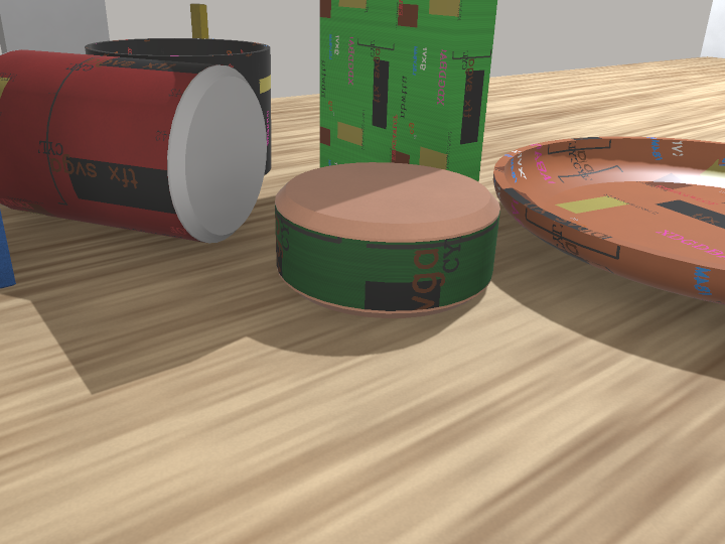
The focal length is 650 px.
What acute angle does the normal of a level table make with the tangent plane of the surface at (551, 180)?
63°
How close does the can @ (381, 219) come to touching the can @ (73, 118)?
3.0 cm
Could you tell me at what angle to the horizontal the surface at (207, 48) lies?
89°
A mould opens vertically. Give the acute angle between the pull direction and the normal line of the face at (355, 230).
45°
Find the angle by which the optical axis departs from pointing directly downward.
66°
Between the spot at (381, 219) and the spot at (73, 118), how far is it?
13.2 cm
